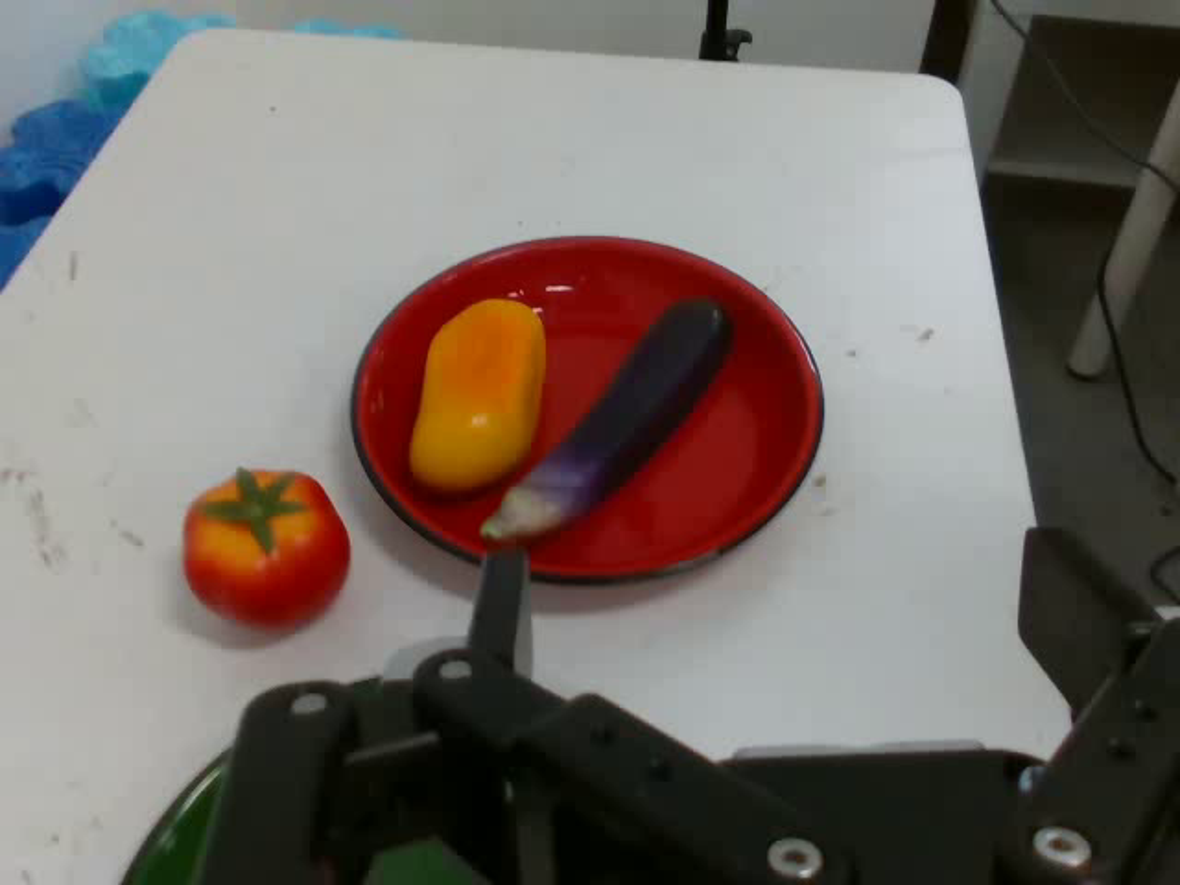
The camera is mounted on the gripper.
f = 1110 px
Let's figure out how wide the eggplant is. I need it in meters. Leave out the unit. 0.038
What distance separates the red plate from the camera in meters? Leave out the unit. 0.574
